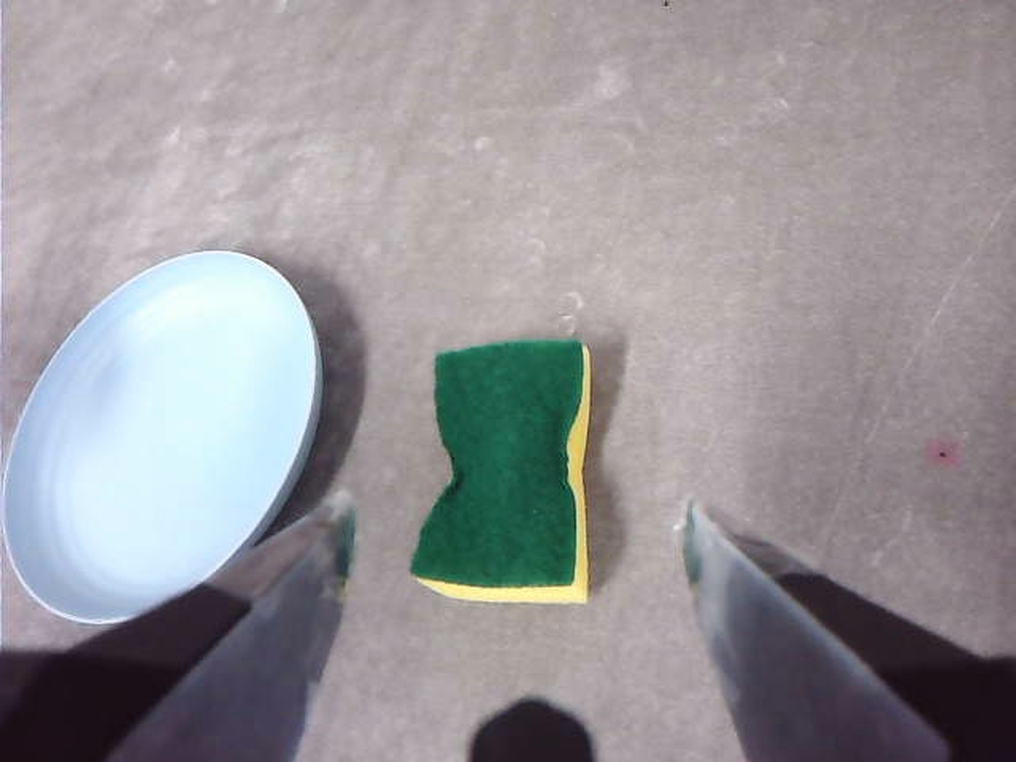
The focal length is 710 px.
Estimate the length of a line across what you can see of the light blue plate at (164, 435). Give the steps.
Actual span ≈ 19.3 cm
Edges: (39, 601), (281, 279)
Apparent span = √((281 − 39)² + (601 − 279)²) = 403 px
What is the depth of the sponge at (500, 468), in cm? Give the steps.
Actual span ≈ 10.1 cm
Edges: (499, 600), (502, 343)
Apparent span = √((502 − 499)² + (600 − 343)²) = 257 px
Depth = focal length × actual span / apparent span = 710 × 10.1 / 257 = 27.9 cm
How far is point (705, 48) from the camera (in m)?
0.37
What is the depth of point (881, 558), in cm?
25.2
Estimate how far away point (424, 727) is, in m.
0.29
